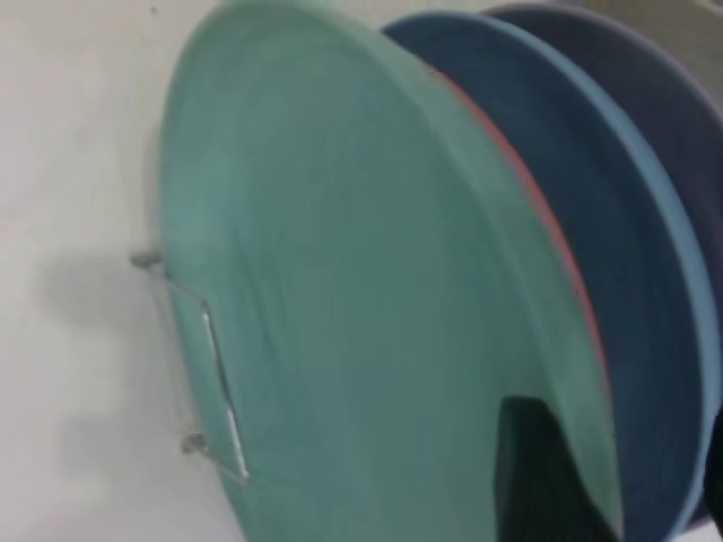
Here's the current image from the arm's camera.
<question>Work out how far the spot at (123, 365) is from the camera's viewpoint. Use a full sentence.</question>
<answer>The estimated depth of the spot at (123, 365) from the camera is 30.6 cm.</answer>
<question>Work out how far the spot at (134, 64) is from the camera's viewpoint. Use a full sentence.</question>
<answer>The estimated depth of the spot at (134, 64) from the camera is 30.6 cm.</answer>
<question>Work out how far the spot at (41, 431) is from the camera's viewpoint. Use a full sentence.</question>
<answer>The estimated depth of the spot at (41, 431) from the camera is 29.2 cm.</answer>
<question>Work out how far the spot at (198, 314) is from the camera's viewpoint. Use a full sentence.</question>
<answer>The estimated depth of the spot at (198, 314) from the camera is 30.7 cm.</answer>
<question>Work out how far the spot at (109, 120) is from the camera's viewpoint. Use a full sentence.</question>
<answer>The estimated depth of the spot at (109, 120) from the camera is 30.2 cm.</answer>
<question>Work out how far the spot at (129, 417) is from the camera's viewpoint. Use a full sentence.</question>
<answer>The estimated depth of the spot at (129, 417) from the camera is 30.7 cm.</answer>
